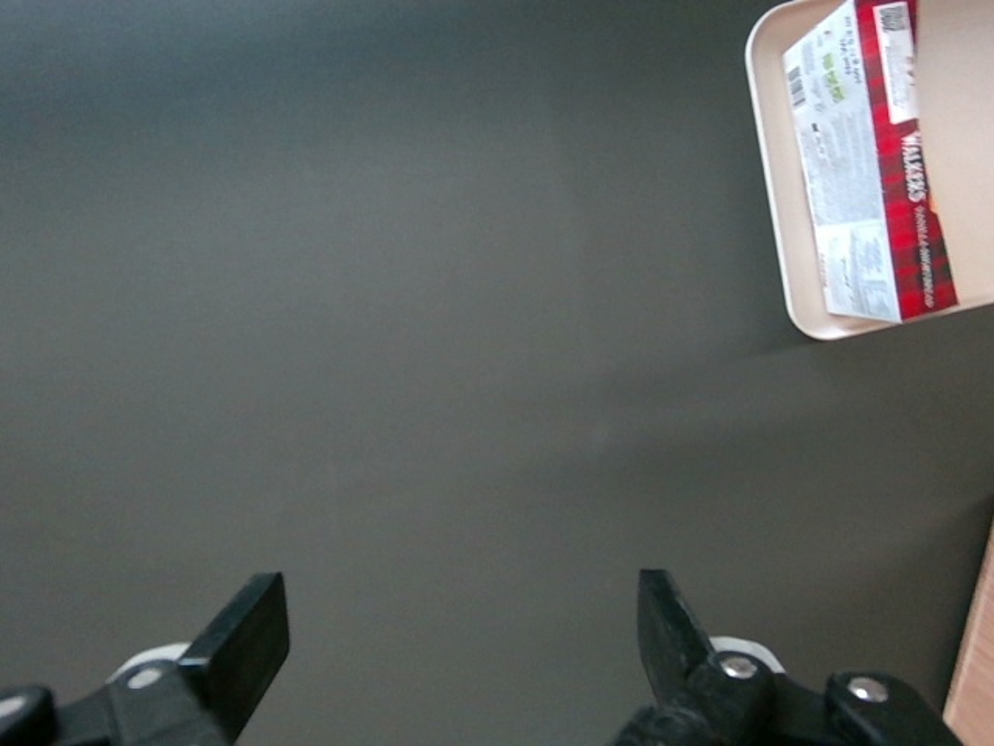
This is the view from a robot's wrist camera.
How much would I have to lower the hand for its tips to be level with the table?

About 37.3 centimetres

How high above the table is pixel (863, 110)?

About 8.9 centimetres

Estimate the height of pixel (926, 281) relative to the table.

About 10.9 centimetres

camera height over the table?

About 52.4 centimetres

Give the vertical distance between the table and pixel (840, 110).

About 6.0 centimetres

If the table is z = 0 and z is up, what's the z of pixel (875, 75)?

About 10.3 centimetres

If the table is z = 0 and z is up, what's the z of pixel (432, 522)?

About 0.0 centimetres

